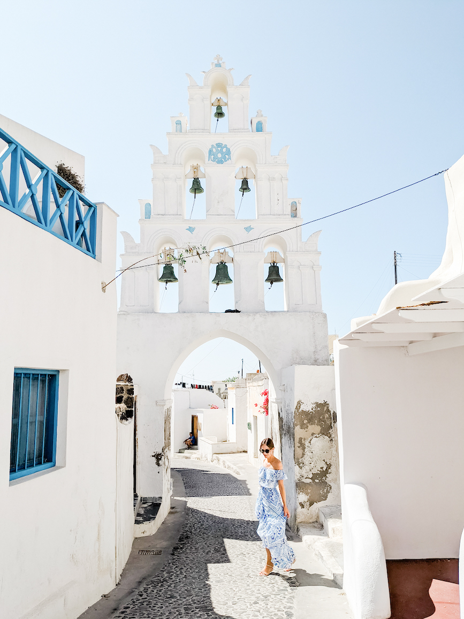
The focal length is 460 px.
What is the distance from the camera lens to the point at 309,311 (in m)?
9.07

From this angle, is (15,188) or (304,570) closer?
(15,188)

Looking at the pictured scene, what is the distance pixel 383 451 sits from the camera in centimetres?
450

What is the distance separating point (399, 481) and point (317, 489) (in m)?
3.14

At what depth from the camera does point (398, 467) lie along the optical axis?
4473mm

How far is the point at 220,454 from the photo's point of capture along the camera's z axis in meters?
18.4

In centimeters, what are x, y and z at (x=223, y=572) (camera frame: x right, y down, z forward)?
(-10, 315, 554)

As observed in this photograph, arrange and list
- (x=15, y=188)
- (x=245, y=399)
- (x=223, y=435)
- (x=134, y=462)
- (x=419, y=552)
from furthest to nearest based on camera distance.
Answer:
1. (x=223, y=435)
2. (x=245, y=399)
3. (x=134, y=462)
4. (x=419, y=552)
5. (x=15, y=188)

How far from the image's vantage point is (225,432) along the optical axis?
22812mm

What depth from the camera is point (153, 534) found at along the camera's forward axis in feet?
23.7

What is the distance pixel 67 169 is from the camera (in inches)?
221

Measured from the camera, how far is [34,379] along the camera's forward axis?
380 centimetres

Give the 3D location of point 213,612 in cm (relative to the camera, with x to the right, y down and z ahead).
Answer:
(-17, 287, 438)

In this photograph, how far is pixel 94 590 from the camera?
4512 mm

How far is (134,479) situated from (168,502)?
1.13 meters

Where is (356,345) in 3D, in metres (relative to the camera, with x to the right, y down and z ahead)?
(1.22, 0.35, 4.56)

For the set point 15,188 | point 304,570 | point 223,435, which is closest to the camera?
point 15,188

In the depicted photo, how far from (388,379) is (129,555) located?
14.0ft

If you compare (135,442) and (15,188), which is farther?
(135,442)

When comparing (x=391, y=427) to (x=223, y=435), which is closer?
(x=391, y=427)

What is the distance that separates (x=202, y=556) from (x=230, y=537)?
0.98 metres

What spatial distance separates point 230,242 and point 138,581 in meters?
6.19

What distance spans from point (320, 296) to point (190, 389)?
1848 cm
